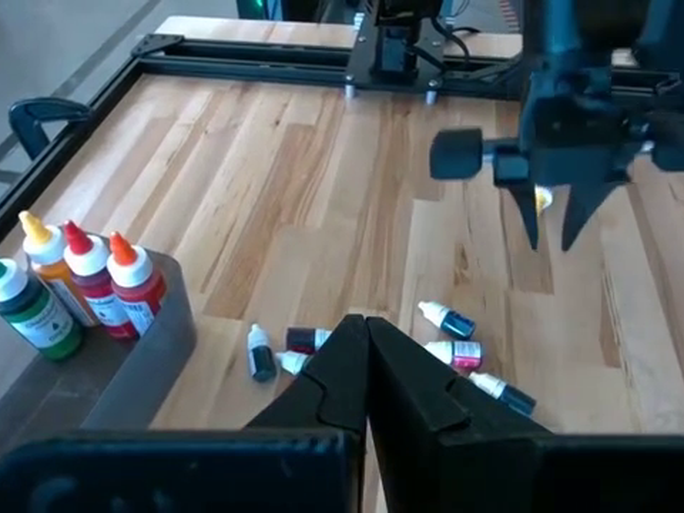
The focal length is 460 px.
pixel column 413, row 272 or pixel column 53, row 57 nearer camera: pixel column 413, row 272
true distance pixel column 53, row 57 to pixel column 100, row 245: 2.73 meters
pixel column 100, row 245-to-pixel column 90, row 83 depth gap: 1.93 meters
pixel column 475, row 224 depth (from camera): 0.47 meters
